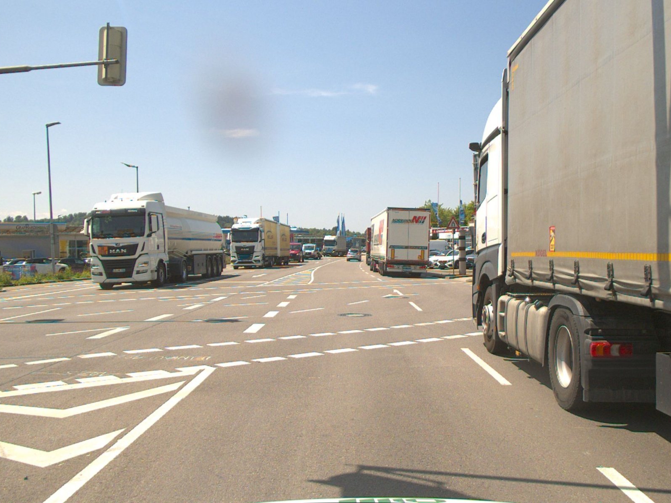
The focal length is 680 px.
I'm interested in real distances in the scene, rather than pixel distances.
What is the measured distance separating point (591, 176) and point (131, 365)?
243 inches

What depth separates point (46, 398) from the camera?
6897 millimetres

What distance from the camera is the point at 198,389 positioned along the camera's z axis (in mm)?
7510

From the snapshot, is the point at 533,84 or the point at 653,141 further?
the point at 533,84

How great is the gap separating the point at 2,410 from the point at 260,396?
2419mm

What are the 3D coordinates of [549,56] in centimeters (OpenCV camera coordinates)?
(231, -200, 721)

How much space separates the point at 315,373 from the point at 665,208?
4.90 meters

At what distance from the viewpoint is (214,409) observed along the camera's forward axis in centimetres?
653

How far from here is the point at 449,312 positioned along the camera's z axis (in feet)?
54.2

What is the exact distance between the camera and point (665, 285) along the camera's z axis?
4525mm

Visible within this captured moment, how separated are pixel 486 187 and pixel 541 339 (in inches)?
152

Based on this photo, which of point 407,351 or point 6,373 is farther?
point 407,351

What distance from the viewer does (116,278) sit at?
2776 centimetres

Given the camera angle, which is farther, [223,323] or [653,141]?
[223,323]

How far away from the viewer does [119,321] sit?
14.7 m

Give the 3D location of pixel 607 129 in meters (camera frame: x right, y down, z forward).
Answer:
(2.27, -0.97, 5.58)

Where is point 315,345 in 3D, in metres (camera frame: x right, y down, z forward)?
(-0.31, 1.44, 10.97)

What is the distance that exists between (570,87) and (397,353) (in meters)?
4.81

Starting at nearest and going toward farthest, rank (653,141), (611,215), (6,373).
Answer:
(653,141)
(611,215)
(6,373)

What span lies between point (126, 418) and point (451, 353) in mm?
5289

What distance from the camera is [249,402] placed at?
693 centimetres

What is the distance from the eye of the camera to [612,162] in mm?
5476

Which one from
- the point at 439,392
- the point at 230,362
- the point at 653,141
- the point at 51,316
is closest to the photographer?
the point at 653,141
